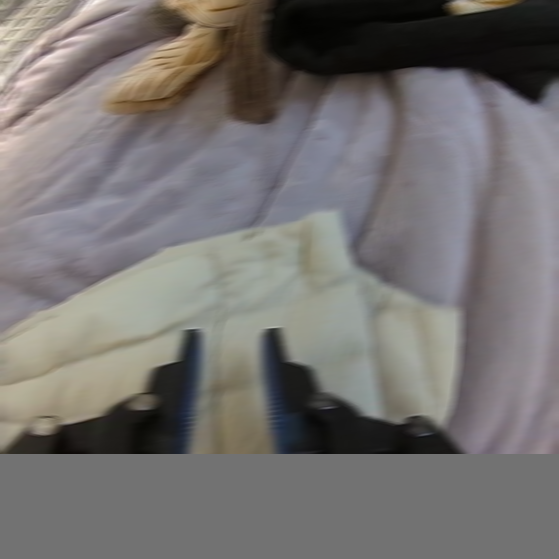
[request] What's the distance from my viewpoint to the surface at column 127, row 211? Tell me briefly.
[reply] Looks like 306 mm.
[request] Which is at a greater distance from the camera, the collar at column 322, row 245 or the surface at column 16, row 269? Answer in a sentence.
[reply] The more distant is the surface at column 16, row 269.
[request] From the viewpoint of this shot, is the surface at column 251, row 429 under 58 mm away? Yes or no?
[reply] no
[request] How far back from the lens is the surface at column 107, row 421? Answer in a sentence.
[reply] I'd say 59 mm.
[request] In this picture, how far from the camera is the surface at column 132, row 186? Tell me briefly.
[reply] Roughly 327 mm from the viewpoint.
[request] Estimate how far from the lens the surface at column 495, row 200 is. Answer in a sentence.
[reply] It's roughly 174 mm from the lens.
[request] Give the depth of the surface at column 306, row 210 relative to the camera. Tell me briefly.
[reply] Looks like 232 mm.
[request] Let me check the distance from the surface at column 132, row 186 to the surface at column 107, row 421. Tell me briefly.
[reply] Straight line: 307 mm.
